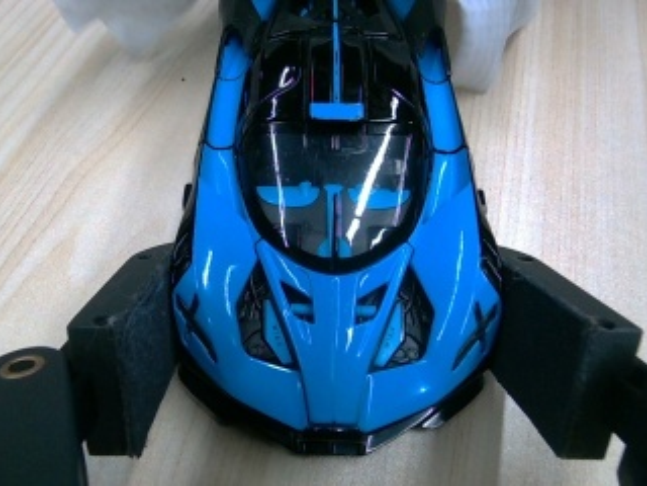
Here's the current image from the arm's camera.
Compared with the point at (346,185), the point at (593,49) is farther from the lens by 0.074 metres.
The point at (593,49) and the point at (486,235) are 0.116 metres apart.
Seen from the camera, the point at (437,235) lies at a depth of 0.083 metres.
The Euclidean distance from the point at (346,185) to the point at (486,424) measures 0.062 metres.
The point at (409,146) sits 0.088 metres from the camera.
